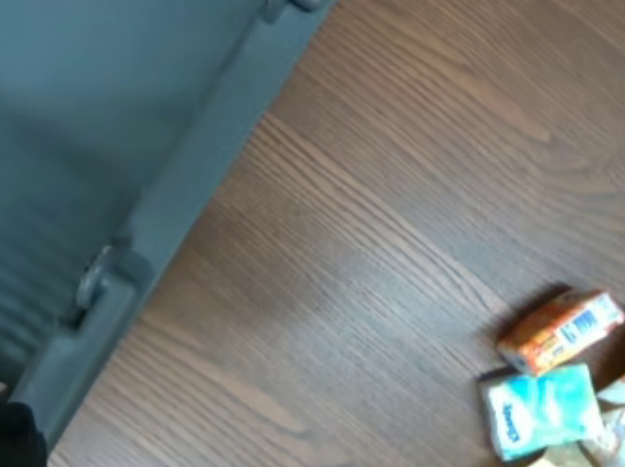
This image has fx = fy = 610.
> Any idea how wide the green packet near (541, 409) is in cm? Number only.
4.8
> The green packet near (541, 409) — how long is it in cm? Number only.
7.6
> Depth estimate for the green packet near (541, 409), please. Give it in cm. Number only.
42.5
